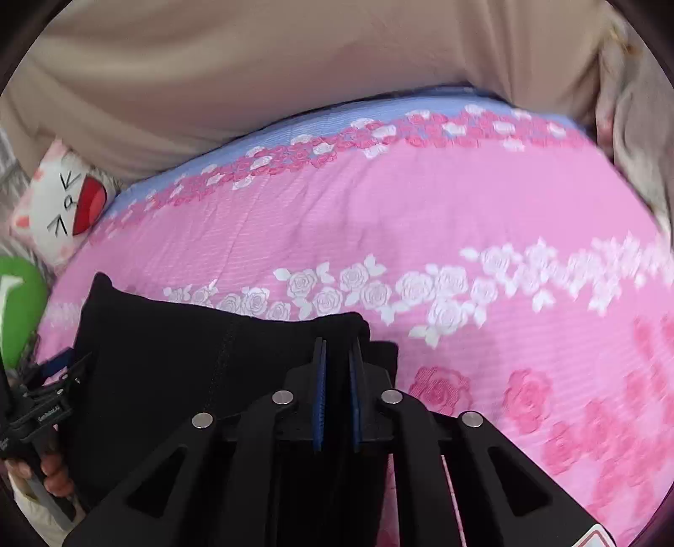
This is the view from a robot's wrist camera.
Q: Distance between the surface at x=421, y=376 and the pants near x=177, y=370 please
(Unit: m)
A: around 0.144 meters
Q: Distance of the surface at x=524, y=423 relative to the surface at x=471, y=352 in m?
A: around 0.059 meters
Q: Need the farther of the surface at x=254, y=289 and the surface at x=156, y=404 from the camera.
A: the surface at x=254, y=289
